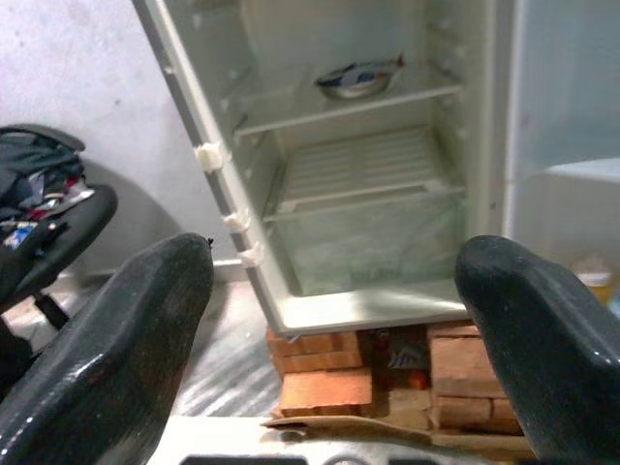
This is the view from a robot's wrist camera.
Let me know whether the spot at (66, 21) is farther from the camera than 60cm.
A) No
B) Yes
B)
